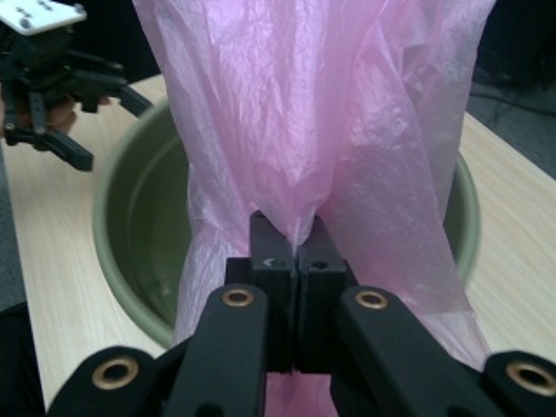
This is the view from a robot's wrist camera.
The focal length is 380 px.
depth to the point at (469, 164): 0.49 metres
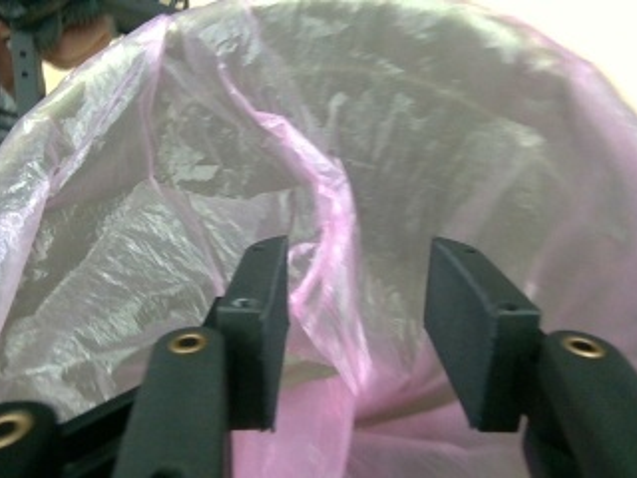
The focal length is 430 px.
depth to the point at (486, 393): 0.08 metres
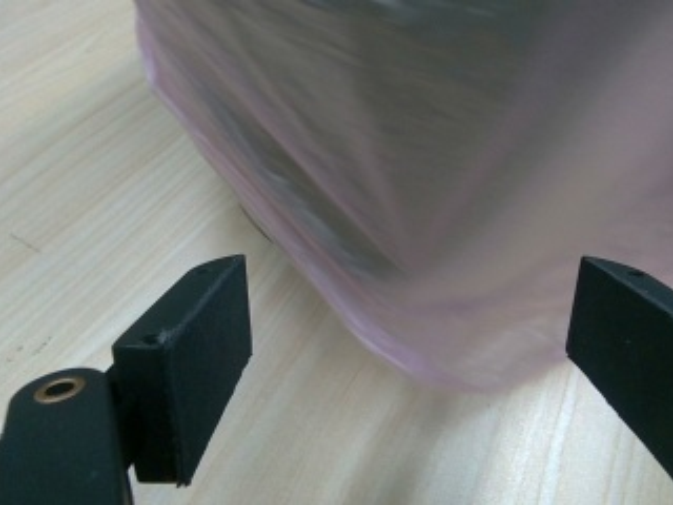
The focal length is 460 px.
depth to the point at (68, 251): 0.22 metres
